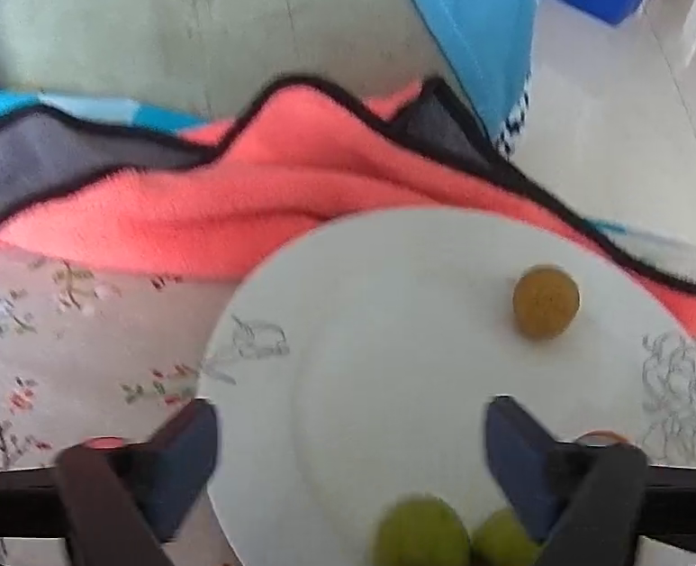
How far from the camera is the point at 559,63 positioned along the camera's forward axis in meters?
1.312

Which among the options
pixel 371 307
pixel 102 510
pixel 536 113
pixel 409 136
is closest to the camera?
pixel 102 510

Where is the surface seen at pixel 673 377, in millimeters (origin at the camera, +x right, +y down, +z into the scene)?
(134, 40, 254)

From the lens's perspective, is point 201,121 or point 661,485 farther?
point 201,121

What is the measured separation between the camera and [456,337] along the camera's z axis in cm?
25.9

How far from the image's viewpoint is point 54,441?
202mm

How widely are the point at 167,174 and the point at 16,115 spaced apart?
78 millimetres

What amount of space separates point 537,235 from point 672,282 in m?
0.069

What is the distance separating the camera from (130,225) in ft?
0.831

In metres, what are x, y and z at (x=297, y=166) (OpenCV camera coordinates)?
(-0.022, -0.051, 0.292)

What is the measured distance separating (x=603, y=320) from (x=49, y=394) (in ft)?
0.723

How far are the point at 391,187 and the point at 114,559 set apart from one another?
0.767ft

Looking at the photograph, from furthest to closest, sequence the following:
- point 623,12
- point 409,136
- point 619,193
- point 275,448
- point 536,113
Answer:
point 623,12 → point 536,113 → point 619,193 → point 409,136 → point 275,448

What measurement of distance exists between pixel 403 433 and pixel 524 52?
0.207 m

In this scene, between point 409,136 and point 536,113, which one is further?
point 536,113

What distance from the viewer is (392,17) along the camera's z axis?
30.6 centimetres

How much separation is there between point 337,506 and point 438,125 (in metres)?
0.188

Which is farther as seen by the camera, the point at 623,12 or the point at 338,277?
the point at 623,12

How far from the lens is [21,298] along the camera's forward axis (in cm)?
24.1

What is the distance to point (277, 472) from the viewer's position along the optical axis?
0.201m

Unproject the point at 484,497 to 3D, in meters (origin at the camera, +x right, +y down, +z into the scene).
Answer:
(0.045, 0.072, 0.214)

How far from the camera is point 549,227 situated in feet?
0.981

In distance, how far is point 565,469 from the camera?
0.345 feet
